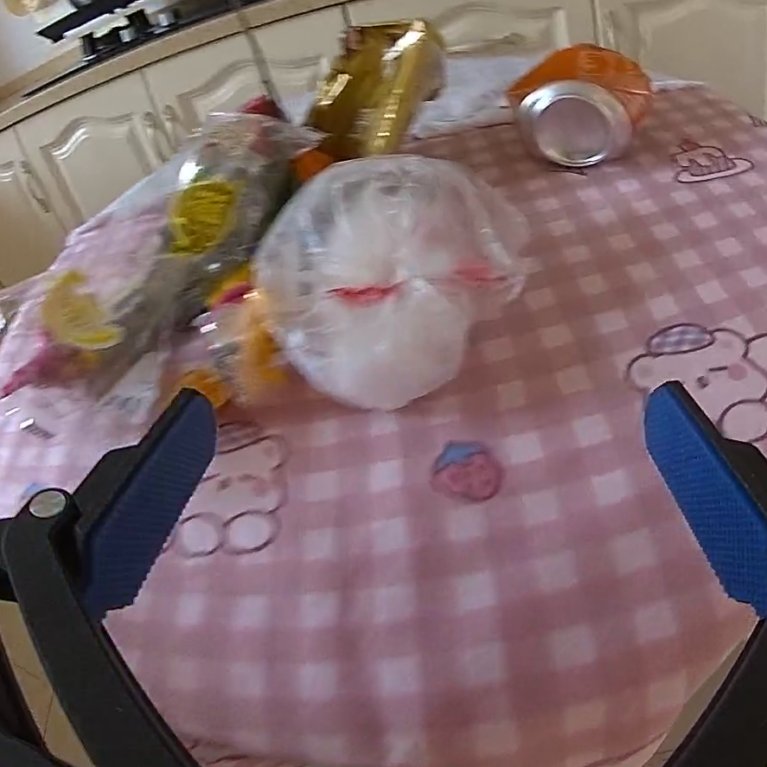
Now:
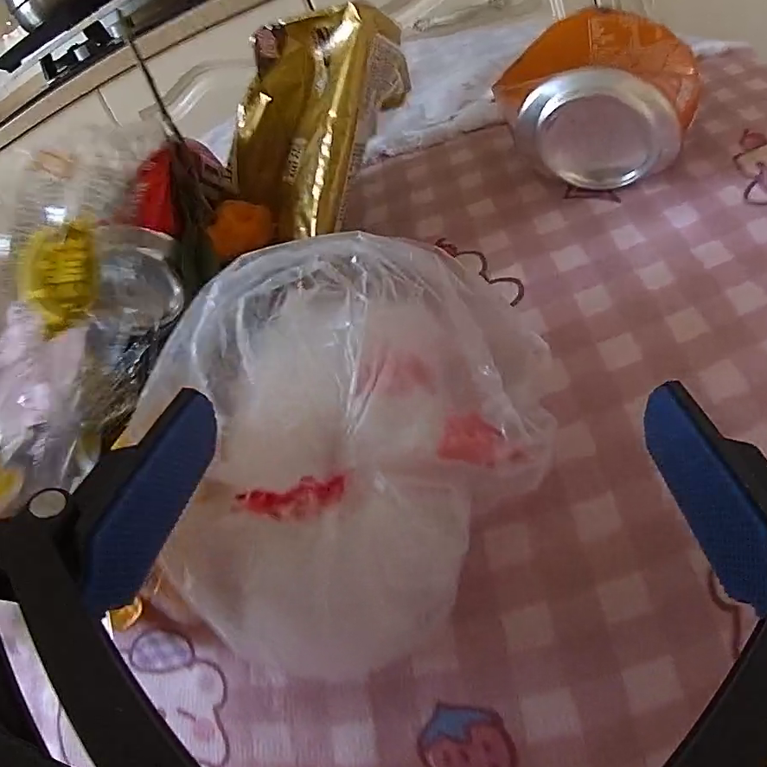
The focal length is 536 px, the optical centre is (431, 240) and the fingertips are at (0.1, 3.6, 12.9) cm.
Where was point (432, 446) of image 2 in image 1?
[452, 269]
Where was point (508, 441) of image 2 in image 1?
[497, 270]
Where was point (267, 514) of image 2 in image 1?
[346, 301]
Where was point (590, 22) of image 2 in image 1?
[580, 53]
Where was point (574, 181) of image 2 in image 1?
[555, 158]
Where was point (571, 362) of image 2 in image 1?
[544, 258]
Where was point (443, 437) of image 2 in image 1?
[458, 265]
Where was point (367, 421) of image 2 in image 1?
[413, 253]
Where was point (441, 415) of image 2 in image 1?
[458, 254]
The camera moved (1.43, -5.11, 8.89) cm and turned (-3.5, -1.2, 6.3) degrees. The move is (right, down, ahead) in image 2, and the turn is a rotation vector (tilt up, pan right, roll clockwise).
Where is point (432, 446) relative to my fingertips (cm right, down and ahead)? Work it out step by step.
Same point in image 1: (452, 269)
Lens distortion: small
Without the rotation = (452, 269) rotated by (3.5, 1.2, -6.3) degrees = (464, 233)
Disparity in y = 233 - 446 = -213 px
Pixels from centre = 233 - 240 = -7 px
Depth = (focal length · move down - pixels from centre · move ahead) / disparity = (536 · (-5.11) - (-7) · 8.89) / (-213) = (-2738.96 - (-62.23)) / (-213) = -2676.73 / (-213) = 12.6 cm
Right of the camera ≈ 0.0 cm
Down from the camera ≈ 5.1 cm
From the fingertips = (right, down, depth) - fingertips = (0.0, 5.1, 12.6) - (0.1, 3.6, 12.9) = (-0.1, 1.5, -0.3) cm
Between the fingers? maybe
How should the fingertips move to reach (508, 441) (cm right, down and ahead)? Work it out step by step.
Same point in image 1: (497, 270)
Lens distortion: small
Without the rotation = (497, 270) rotated by (3.5, 1.2, -6.3) degrees = (509, 229)
Disparity in y = 229 - 441 = -212 px
Pixels from centre = 229 - 240 = -11 px
Depth = (focal length · move down - pixels from centre · move ahead) / disparity = (536 · (-5.11) - (-11) · 8.89) / (-212) = (-2738.96 - (-97.79)) / (-212) = -2641.17 / (-212) = 12.5 cm
Right of the camera ≈ 1.9 cm
Down from the camera ≈ 5.0 cm
From the fingertips = (right, down, depth) - fingertips = (1.9, 5.0, 12.5) - (0.1, 3.6, 12.9) = (1.8, 1.4, -0.4) cm
Between the fingers? maybe
